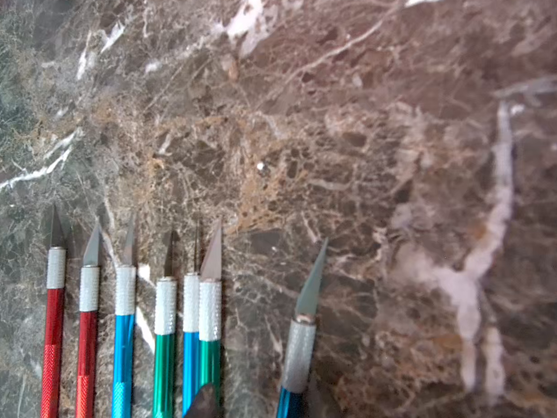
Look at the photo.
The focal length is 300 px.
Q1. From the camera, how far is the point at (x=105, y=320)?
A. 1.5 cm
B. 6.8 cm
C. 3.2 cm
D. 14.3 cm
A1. D

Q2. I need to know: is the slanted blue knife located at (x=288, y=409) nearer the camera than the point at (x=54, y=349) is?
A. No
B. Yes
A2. B

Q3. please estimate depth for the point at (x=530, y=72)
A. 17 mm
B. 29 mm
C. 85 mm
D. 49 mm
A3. C

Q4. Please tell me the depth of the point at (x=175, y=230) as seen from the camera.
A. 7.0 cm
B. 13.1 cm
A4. B

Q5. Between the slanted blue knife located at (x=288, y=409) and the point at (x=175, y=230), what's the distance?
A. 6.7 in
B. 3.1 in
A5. B

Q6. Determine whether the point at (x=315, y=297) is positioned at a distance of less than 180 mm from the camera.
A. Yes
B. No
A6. A

